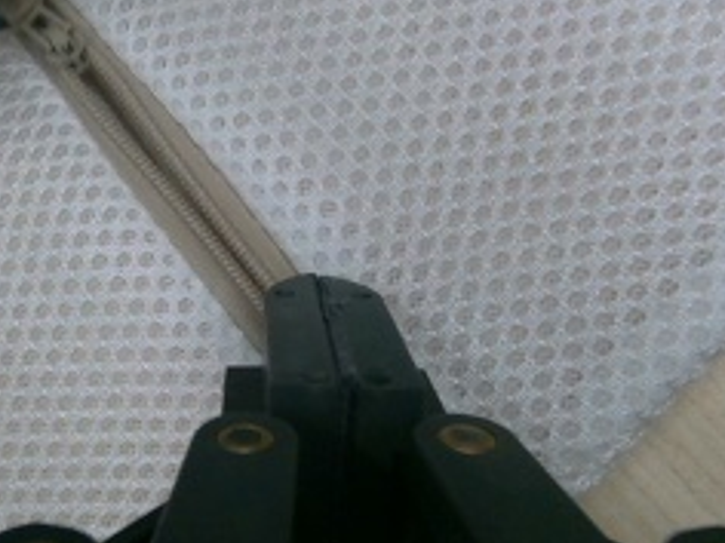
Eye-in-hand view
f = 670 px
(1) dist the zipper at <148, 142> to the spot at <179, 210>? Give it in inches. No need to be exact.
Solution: Straight line: 1 in.
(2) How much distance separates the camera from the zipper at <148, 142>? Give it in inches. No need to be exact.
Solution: Close to 5 in.
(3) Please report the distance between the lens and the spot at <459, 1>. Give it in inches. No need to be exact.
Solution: Its depth is about 5 in.
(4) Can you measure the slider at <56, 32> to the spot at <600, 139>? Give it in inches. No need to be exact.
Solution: ~4 in
